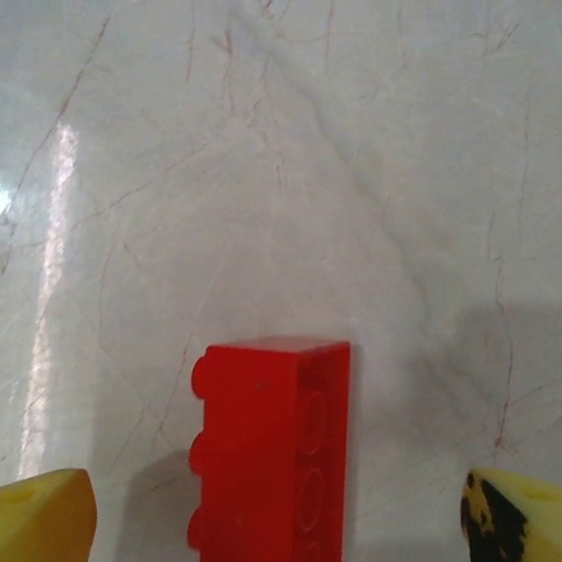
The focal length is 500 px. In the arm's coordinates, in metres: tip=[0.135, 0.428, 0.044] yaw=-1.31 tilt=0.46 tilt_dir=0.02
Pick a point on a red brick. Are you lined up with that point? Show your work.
Red brick: pixel (269, 478)
Where the gripper would land: (278, 496)
Gap right in the picture: about -0.002 m
Gap up in the picture: about 0.005 m
Picture right, in the arm's axes = (cos(yaw), sin(yaw)) = (cos(-1.31), sin(-1.31)) = (0.258, -0.966)
Picture up, in the arm's axes = (-sin(yaw), cos(yaw)) = (0.966, 0.258)
Move = gap right * picture right + gap up * picture up = -0.002 * (0.258, -0.966) + 0.005 * (0.966, 0.258) = (0.004, 0.003) m
Target = tip + move = (0.135, 0.428) + (0.004, 0.003) = (0.139, 0.431) m
Length of the move = sqrt(0.004^2 + 0.003^2) = 0.005 m
Lined up (within 0.02 m)? 0.005 < 0.02, so yes
